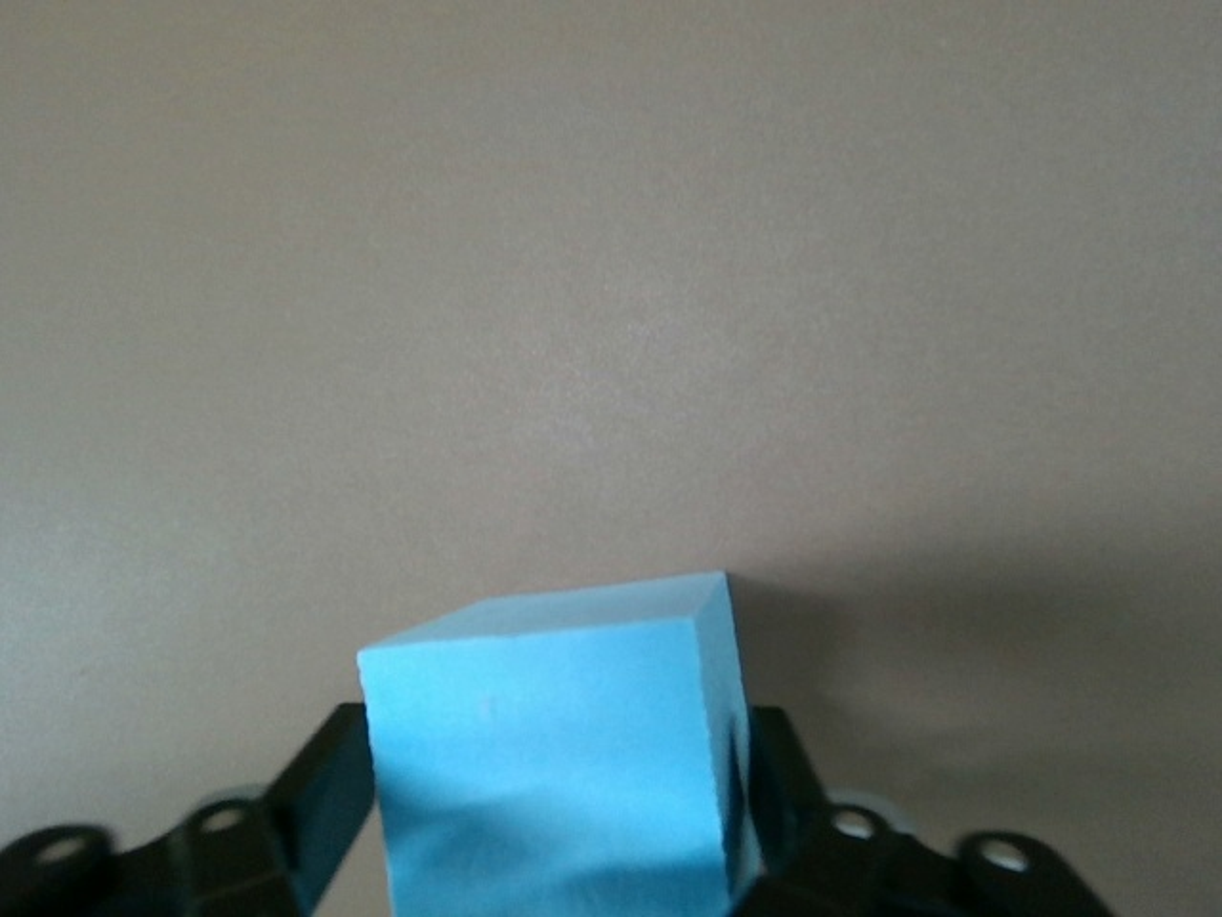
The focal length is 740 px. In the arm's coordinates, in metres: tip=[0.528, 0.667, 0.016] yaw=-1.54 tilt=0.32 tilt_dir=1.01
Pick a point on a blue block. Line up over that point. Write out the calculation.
Blue block: pixel (554, 725)
Going straight down, the gripper lands at: (567, 730)
Error right in the image ~ 0.011 m
Error up in the image ~ 0.014 m
Image right, in the arm's axes = (cos(yaw), sin(yaw)) = (cos(-1.54), sin(-1.54)) = (0.031, -1.000)
Image up, in the arm's axes = (-sin(yaw), cos(yaw)) = (1.000, 0.031)
Move = error right * image right + error up * image up = 0.011 * (0.031, -1.000) + 0.014 * (1.000, 0.031) = (0.014, -0.011) m
Goal = tip + move = (0.528, 0.667) + (0.014, -0.011) = (0.542, 0.656) m
Length of the move = sqrt(0.014**2 + (-0.011)**2) = 0.018 m
Lined up before moving (within 0.02 m)? 0.018 < 0.02, so yes
